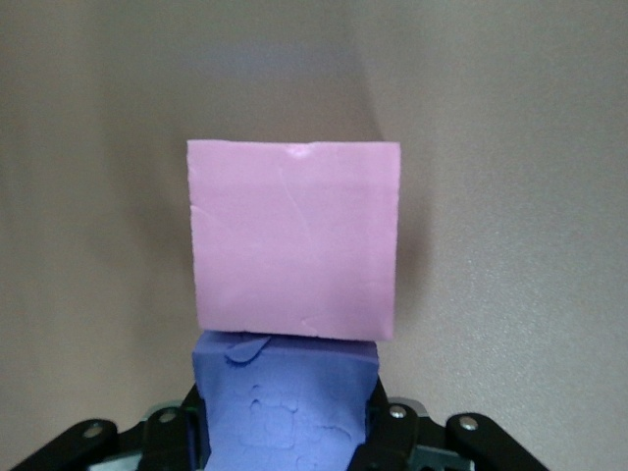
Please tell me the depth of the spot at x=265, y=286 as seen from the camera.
Roughly 11.7 cm from the viewpoint.

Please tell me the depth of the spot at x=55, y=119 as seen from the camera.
Roughly 19.3 cm from the viewpoint.

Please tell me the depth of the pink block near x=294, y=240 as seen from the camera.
Roughly 11.4 cm from the viewpoint.

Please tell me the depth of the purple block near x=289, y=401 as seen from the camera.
Roughly 12.4 cm from the viewpoint.

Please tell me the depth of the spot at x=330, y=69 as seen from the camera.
Roughly 16.1 cm from the viewpoint.

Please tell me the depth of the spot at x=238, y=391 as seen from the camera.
Roughly 12.5 cm from the viewpoint.

